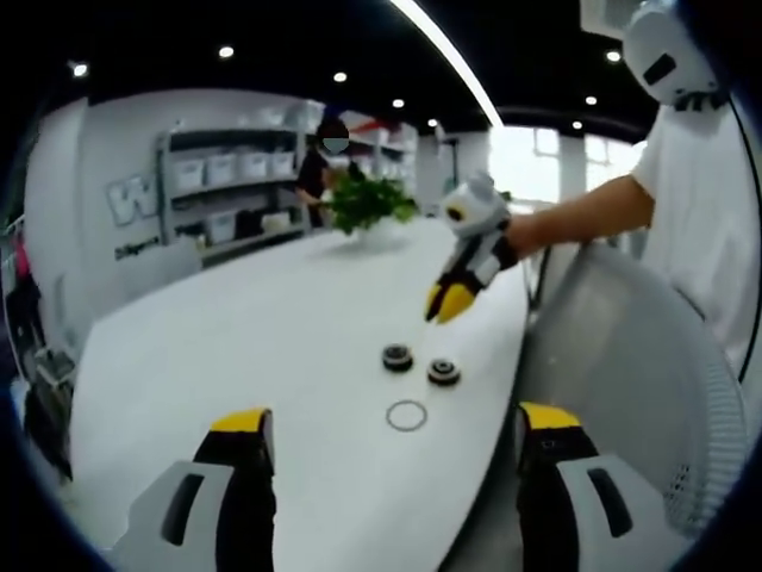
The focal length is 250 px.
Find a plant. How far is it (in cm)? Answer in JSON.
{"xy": [361, 203], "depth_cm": 89.6}
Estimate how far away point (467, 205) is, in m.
0.281
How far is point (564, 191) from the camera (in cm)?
372.7
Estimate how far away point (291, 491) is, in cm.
16.6
